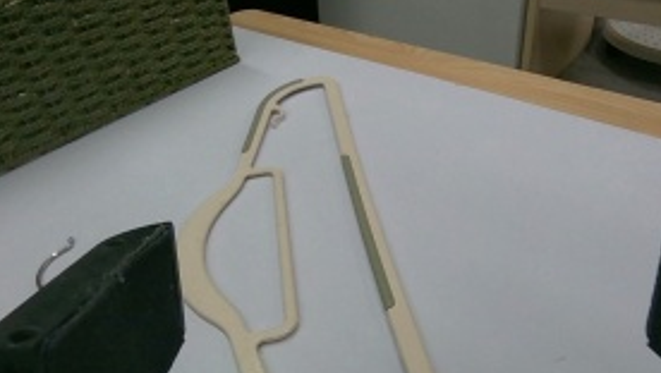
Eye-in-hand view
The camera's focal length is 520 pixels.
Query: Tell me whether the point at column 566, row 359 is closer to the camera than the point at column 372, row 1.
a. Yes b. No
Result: a
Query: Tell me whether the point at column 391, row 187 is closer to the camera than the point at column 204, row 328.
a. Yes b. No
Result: b
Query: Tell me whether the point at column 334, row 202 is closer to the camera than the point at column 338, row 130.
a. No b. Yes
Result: b
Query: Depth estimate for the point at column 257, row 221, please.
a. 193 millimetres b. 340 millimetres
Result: b
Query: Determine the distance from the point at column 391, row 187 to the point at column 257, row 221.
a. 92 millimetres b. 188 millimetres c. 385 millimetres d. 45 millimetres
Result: a
